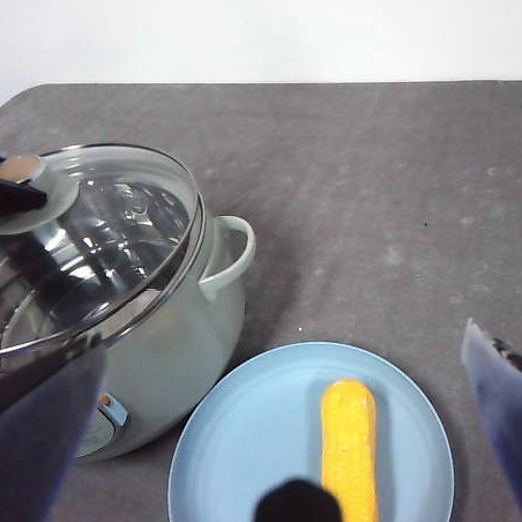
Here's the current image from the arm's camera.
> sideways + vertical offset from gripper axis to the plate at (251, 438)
3.0 centimetres left / 21.5 centimetres down
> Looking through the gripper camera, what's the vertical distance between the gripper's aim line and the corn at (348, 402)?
16.8 centimetres down
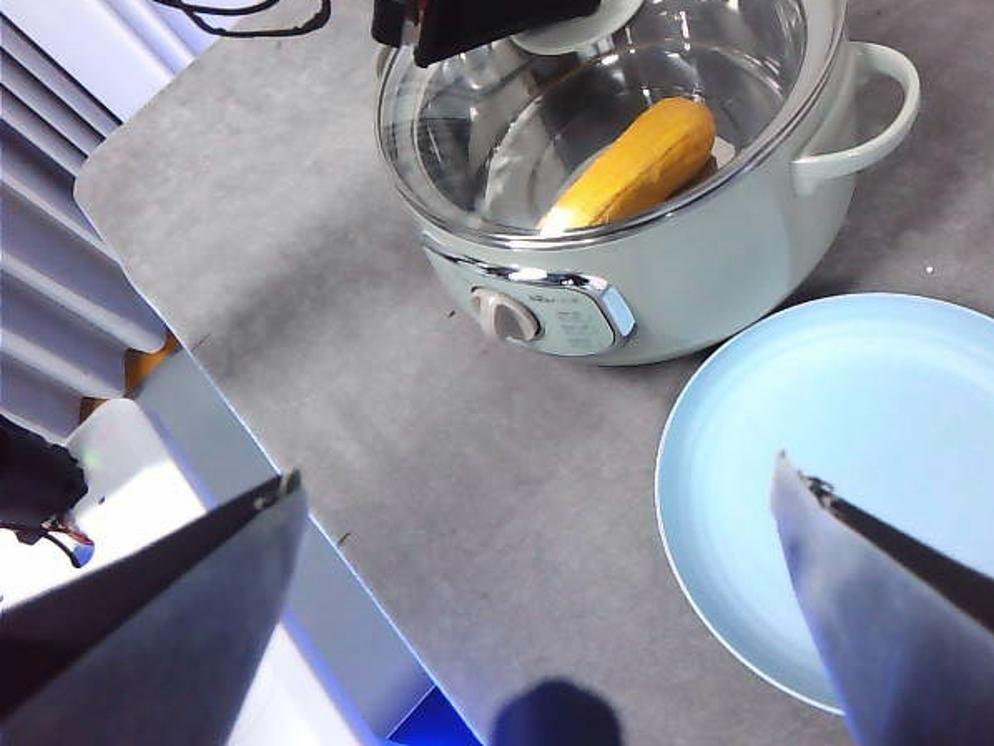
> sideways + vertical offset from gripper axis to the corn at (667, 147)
6.6 centimetres right / 2.6 centimetres up
